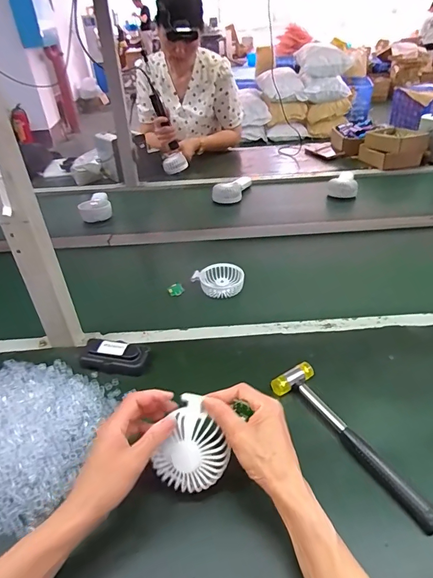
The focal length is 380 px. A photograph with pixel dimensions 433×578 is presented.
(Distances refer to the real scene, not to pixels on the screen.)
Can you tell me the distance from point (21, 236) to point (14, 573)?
1.243ft

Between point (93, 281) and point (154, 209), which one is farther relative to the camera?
point (154, 209)

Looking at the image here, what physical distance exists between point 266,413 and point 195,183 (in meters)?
1.010

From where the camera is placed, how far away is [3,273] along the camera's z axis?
970mm

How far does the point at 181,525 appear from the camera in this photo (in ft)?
1.331

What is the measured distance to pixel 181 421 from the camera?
422 millimetres

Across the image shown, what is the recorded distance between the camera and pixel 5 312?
98.4 centimetres

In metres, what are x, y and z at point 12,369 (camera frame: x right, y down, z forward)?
(-0.308, 0.122, 0.583)

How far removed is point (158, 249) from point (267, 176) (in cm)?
54.0

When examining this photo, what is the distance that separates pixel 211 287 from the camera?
0.760m

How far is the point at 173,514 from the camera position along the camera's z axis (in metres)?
0.415

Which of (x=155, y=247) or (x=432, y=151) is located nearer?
(x=155, y=247)

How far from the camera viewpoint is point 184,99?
1.457 metres

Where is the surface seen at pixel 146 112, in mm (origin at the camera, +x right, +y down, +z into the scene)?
(-270, -686, 1486)

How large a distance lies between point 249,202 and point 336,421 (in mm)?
784

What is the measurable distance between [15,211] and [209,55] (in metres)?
1.226

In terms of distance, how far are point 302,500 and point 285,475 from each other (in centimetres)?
2.5

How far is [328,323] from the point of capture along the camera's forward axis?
0.655 metres

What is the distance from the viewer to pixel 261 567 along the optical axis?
1.223ft

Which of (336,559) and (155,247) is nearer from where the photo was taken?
(336,559)

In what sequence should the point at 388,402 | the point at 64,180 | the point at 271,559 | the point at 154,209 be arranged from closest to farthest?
the point at 271,559, the point at 388,402, the point at 154,209, the point at 64,180

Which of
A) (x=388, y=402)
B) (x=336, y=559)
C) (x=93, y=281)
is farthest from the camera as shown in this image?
(x=93, y=281)

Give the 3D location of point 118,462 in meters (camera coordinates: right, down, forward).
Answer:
(-0.097, 0.171, 0.378)
